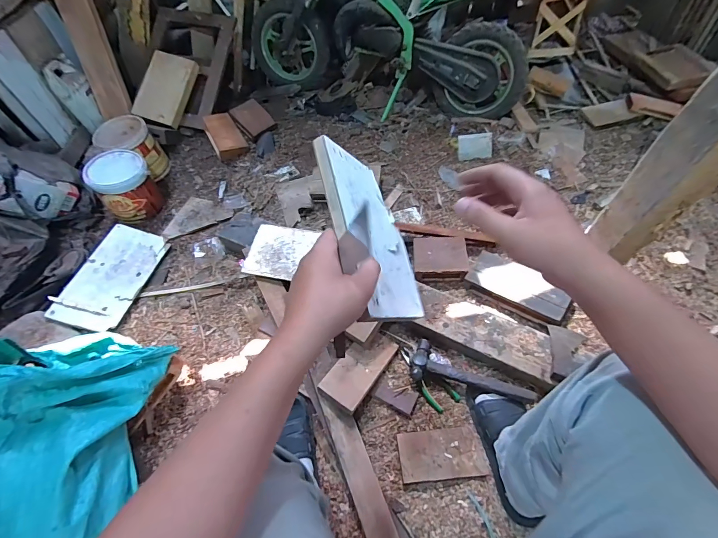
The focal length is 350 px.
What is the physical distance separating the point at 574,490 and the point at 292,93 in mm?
1732

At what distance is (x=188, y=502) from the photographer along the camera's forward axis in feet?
0.810

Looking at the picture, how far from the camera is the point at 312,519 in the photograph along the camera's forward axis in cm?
34.6

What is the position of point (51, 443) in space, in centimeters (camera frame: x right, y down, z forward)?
(-53.5, 30.4, 61.0)

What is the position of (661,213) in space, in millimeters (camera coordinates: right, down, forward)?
(589, -109, 684)

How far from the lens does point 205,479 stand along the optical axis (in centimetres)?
25.5

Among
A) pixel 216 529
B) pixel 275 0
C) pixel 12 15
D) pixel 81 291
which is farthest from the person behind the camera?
pixel 275 0

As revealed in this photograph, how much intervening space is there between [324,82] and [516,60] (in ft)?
2.875

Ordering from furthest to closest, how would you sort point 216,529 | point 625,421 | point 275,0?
point 275,0 → point 625,421 → point 216,529

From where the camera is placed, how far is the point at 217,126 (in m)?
1.390

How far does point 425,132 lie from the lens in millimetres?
1466

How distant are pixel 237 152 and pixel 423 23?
898mm

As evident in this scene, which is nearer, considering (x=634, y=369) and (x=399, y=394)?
(x=634, y=369)

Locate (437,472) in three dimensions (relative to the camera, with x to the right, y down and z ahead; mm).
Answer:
(167, 433, 746)

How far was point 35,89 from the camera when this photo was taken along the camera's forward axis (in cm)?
123.5

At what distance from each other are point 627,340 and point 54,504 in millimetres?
833

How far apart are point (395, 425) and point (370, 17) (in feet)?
4.682

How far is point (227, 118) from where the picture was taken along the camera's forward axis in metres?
1.425

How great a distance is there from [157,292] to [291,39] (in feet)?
3.926

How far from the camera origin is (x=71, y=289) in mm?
1009

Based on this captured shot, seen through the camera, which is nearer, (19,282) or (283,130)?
(19,282)

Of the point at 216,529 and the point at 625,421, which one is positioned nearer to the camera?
the point at 216,529

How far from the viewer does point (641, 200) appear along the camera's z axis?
2.299 ft
